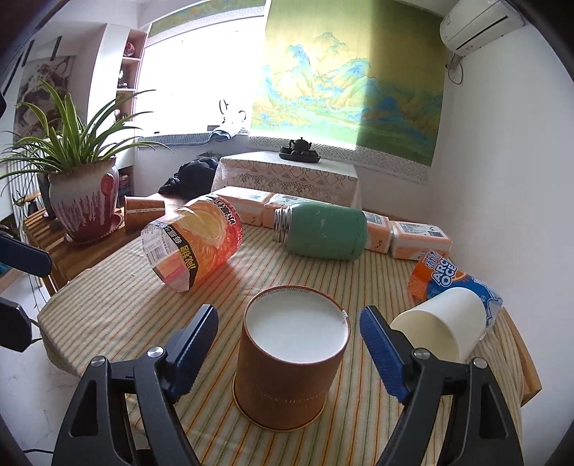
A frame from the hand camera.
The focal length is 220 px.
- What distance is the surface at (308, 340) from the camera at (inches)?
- 3.7 inches
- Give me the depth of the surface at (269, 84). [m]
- 1.360 meters
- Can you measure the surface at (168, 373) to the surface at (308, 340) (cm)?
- 6.1 centimeters
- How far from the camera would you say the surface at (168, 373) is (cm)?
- 6.1 centimeters
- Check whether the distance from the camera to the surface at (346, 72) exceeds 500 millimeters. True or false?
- true
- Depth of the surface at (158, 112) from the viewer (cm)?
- 212.3 centimeters
